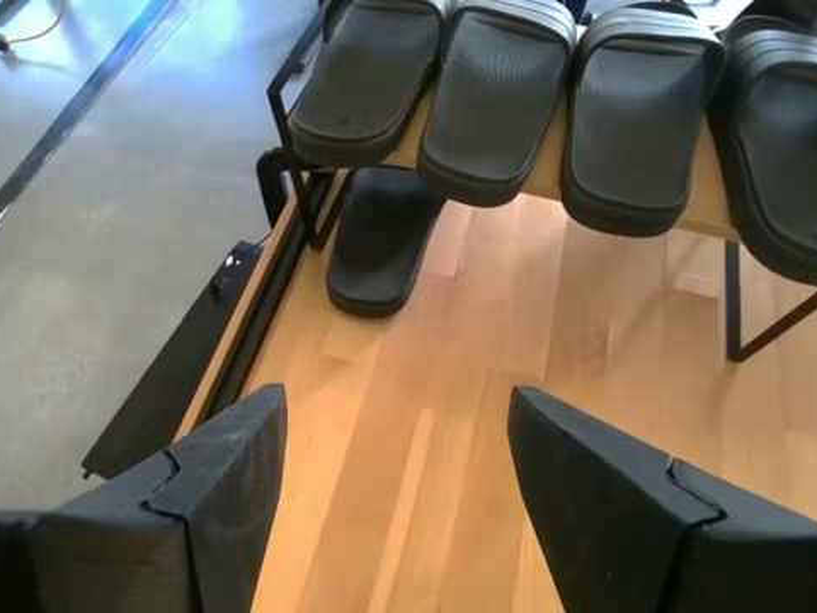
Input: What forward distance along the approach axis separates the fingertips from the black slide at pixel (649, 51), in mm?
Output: 314
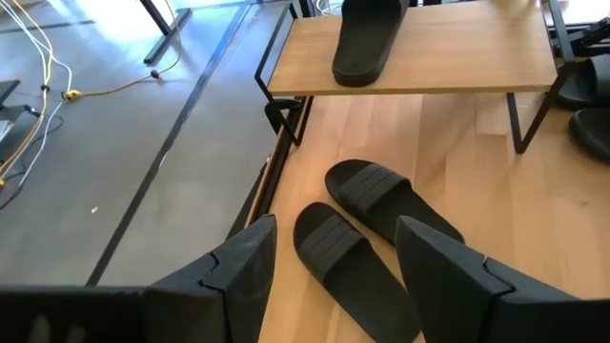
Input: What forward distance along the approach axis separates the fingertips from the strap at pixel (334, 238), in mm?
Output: 288
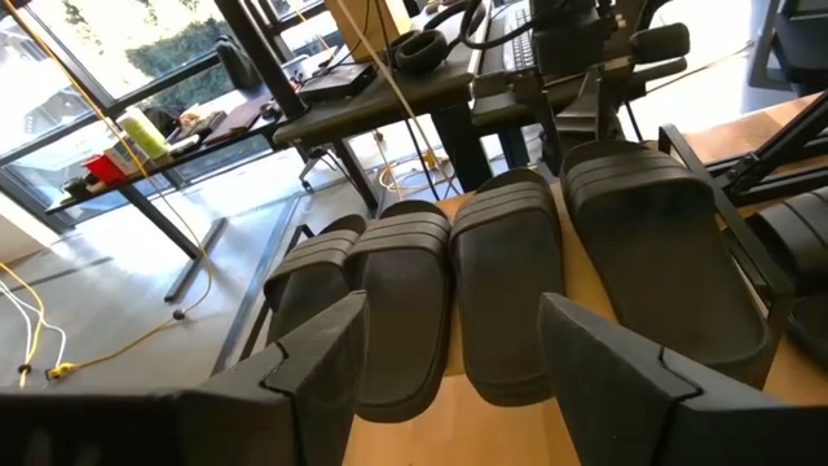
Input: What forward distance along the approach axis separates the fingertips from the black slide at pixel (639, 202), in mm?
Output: 200
